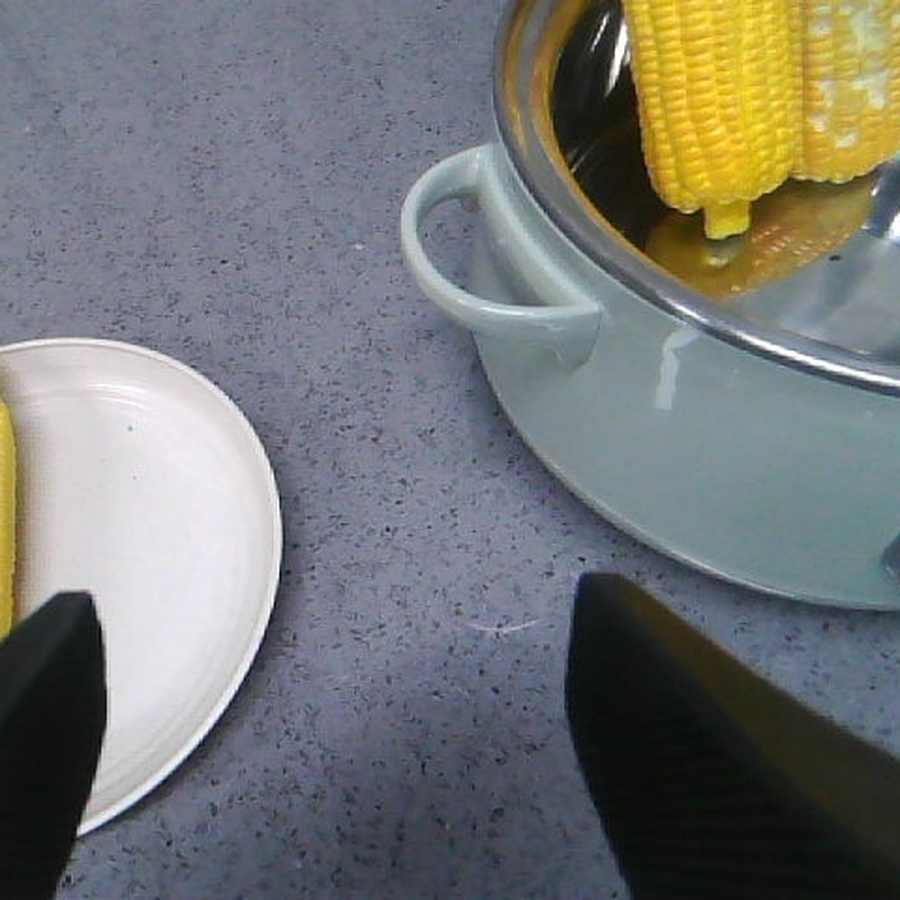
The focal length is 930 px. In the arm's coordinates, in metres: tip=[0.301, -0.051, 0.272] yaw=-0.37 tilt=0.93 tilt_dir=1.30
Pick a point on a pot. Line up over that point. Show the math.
Pot: at (754, 417)
Where the gripper would land: (402, 842)
Error right in the picture ~ 0.095 m
Error up in the picture ~ 0.083 m
Picture right, in the arm's axes = (cos(yaw), sin(yaw)) = (cos(-0.37), sin(-0.37)) = (0.932, -0.362)
Picture up, in the arm's axes = (-sin(yaw), cos(yaw)) = (0.362, 0.932)
Move = error right * picture right + error up * picture up = 0.095 * (0.932, -0.362) + 0.083 * (0.362, 0.932) = (0.119, 0.043) m
New position = tip + move = (0.301, -0.051) + (0.119, 0.043) = (0.420, -0.008) m
Length of the move = sqrt(0.119**2 + 0.043**2) = 0.127 m
Lined up before moving (within 0.02 m)? 0.127 >= 0.02, so no
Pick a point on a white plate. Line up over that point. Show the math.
White plate: at (150, 510)
Where the gripper would land: (402, 842)
Error right in the picture ~ -0.093 m
Error up in the picture ~ 0.117 m
Picture right, in the arm's axes = (cos(yaw), sin(yaw)) = (cos(-0.37), sin(-0.37)) = (0.932, -0.362)
Picture up, in the arm's axes = (-sin(yaw), cos(yaw)) = (0.362, 0.932)
Move = error right * picture right + error up * picture up = -0.093 * (0.932, -0.362) + 0.117 * (0.362, 0.932) = (-0.044, 0.143) m
New position = tip + move = (0.301, -0.051) + (-0.044, 0.143) = (0.257, 0.092) m
Length of the move = sqrt((-0.044)**2 + 0.143**2) = 0.150 m
Lined up before moving (within 0.02 m)? 0.150 >= 0.02, so no
